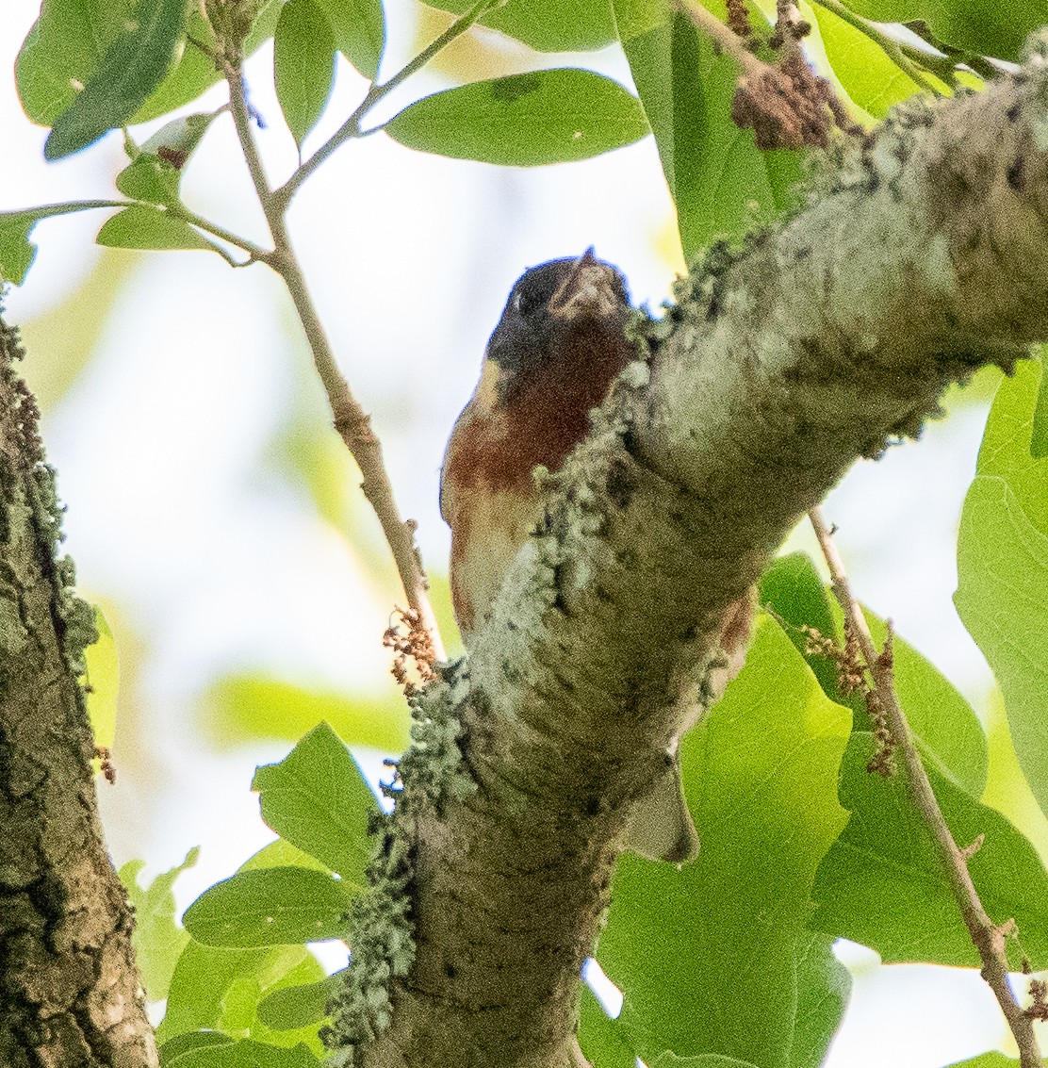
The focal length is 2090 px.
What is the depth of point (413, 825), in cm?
31.7
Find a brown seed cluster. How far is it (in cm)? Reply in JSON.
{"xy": [410, 650], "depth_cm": 36.2}
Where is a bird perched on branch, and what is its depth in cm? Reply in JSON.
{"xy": [534, 432], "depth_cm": 40.5}
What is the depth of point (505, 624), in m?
0.296
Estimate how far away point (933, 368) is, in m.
0.250
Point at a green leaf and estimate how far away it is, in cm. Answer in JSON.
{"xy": [524, 119], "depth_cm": 37.3}
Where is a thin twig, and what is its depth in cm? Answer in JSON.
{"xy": [330, 371], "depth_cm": 37.4}
